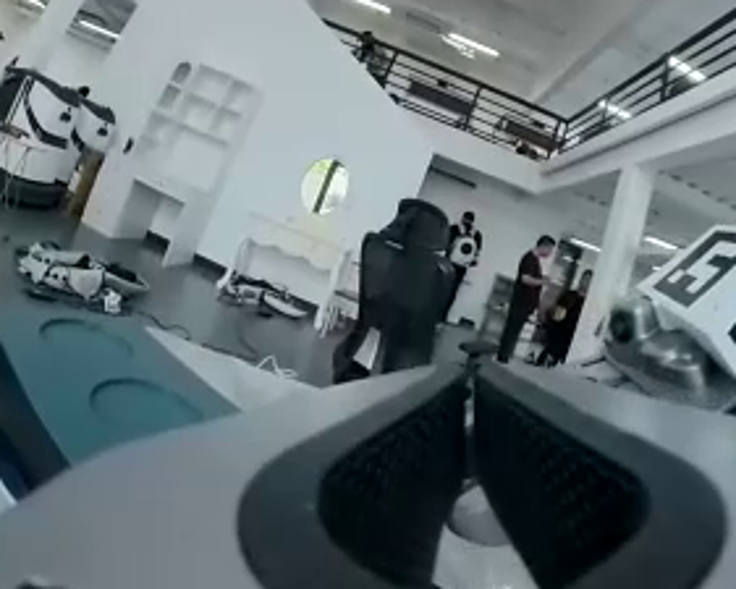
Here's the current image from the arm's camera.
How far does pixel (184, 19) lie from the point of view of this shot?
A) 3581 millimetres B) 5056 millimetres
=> A
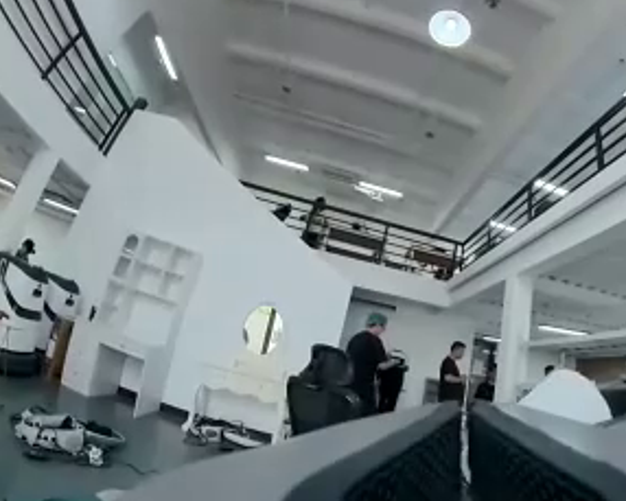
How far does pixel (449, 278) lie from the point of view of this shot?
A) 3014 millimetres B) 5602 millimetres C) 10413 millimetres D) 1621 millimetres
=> B
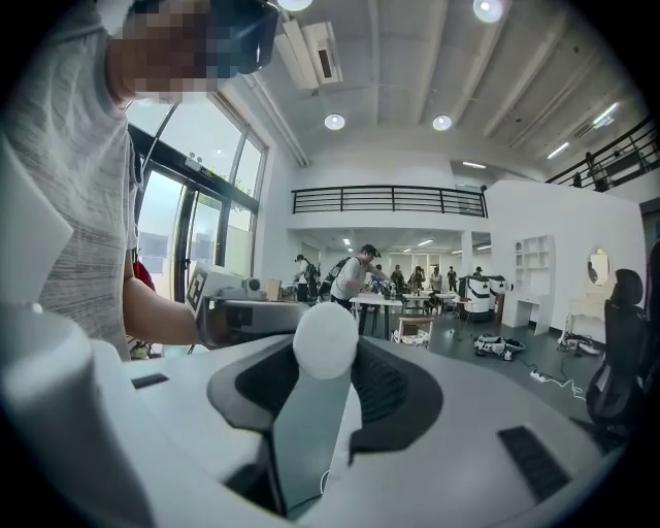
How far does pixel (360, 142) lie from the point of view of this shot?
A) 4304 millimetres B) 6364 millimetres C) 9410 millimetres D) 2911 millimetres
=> A
